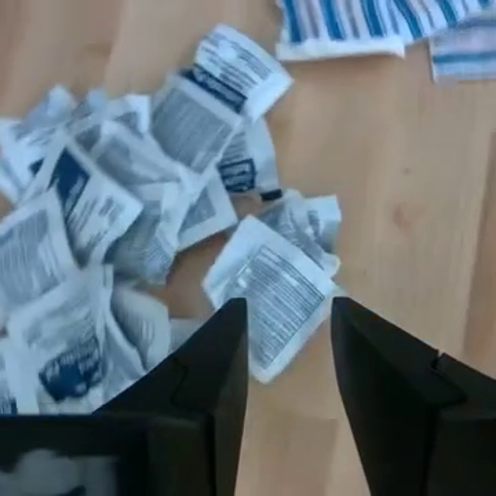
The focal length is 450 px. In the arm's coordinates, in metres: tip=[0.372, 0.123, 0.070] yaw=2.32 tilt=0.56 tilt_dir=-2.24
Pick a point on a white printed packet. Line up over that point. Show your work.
White printed packet: at (263, 270)
Spot straight below the gripper: (300, 328)
Gap right in the image ≈ -0.014 m
Gap up in the image ≈ 0.022 m
Image right, in the arm's axes = (cos(yaw), sin(yaw)) = (cos(2.32), sin(2.32)) = (-0.681, 0.732)
Image up, in the arm's axes = (-sin(yaw), cos(yaw)) = (-0.732, -0.681)
Move = gap right * image right + gap up * image up = -0.014 * (-0.681, 0.732) + 0.022 * (-0.732, -0.681) = (-0.007, -0.025) m
Target = tip + move = (0.372, 0.123) + (-0.007, -0.025) = (0.365, 0.098) m
Distance to move = sqrt((-0.007)^2 + (-0.025)^2) = 0.026 m
Already lined up (within 0.02 m)? 0.026 >= 0.02, so no
